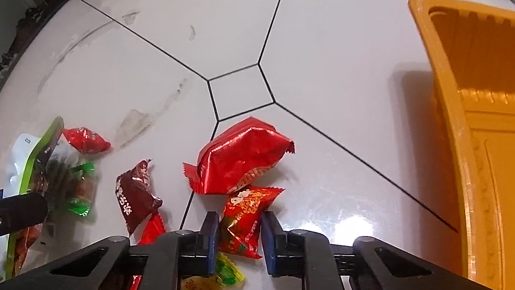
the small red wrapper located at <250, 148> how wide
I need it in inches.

1.3

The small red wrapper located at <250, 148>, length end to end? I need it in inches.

2.3

